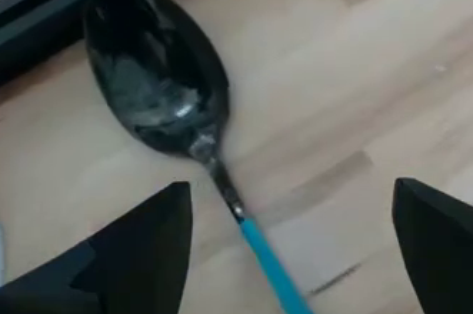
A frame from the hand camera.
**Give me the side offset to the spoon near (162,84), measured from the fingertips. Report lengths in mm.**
40 mm left.

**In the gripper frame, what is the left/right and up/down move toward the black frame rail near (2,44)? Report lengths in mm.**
106 mm left and 22 mm up.

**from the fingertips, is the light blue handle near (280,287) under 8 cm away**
Yes.

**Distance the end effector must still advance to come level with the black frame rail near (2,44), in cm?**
8.0 cm.

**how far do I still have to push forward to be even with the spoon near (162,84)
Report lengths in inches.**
2.2 in.

